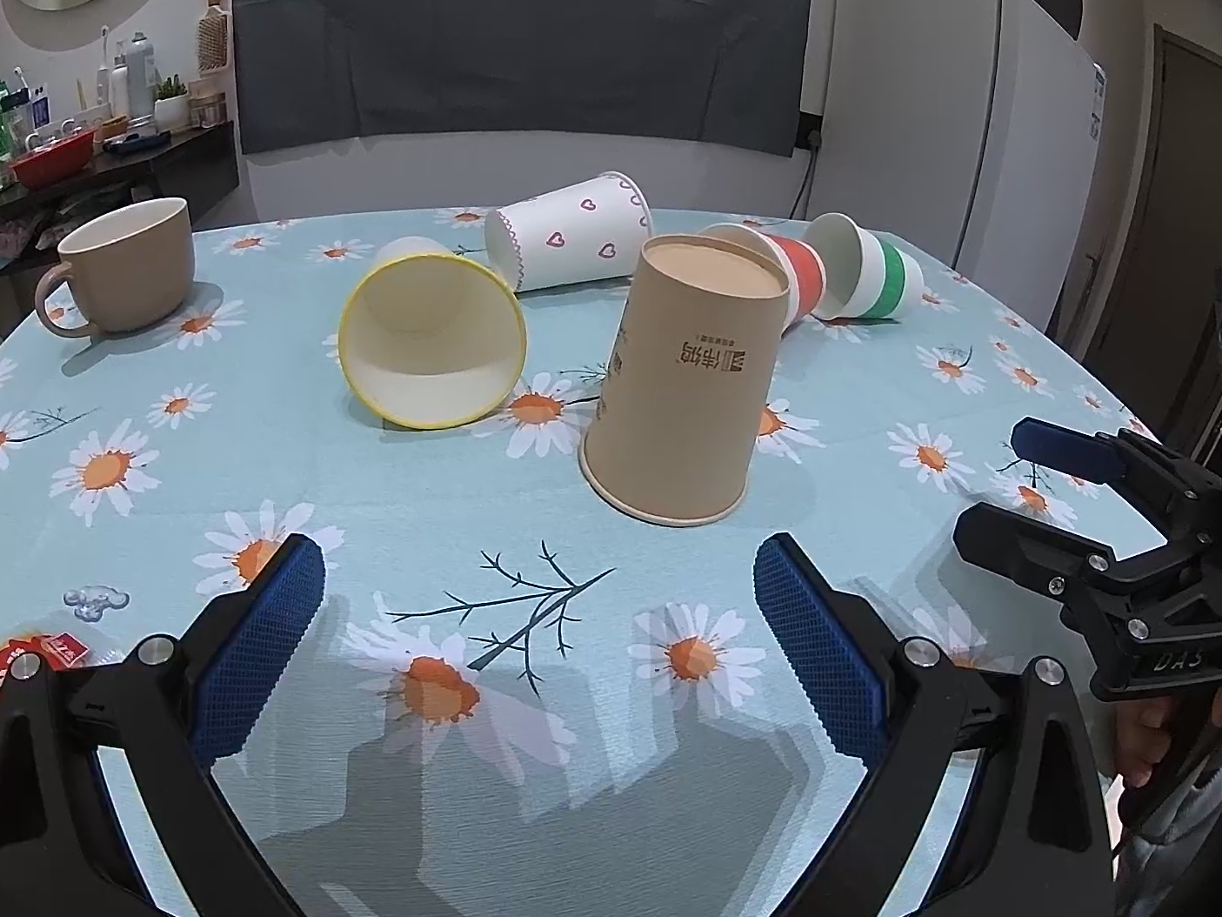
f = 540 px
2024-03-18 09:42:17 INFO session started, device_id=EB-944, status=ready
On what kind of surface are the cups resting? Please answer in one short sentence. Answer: The cups are resting on a table covered with a light blue, daisy-patterned cloth.
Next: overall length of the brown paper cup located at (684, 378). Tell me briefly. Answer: Looks like 106 mm.
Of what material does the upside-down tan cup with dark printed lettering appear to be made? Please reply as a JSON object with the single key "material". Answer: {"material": "paper"}
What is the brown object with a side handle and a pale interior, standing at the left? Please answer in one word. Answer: Mug
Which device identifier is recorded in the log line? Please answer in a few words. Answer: EB-944
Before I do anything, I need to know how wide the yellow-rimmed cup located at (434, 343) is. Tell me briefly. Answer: Approximately 76 mm.
